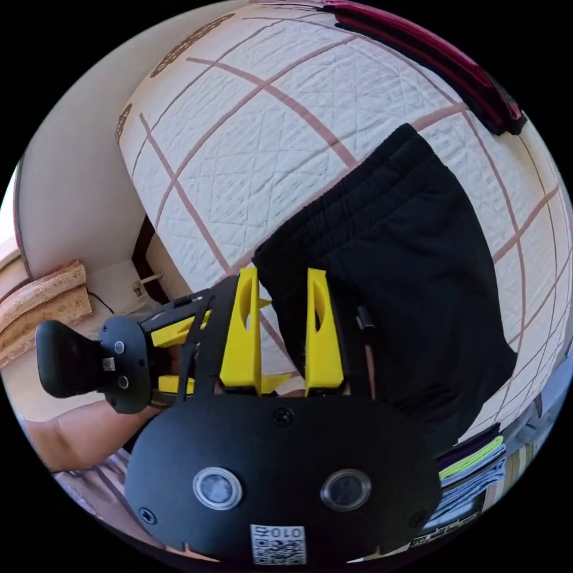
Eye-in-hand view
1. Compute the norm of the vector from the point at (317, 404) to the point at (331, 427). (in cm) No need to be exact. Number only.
1
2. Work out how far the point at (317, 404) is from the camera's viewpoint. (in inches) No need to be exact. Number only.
2
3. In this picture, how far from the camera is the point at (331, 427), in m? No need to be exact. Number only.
0.04
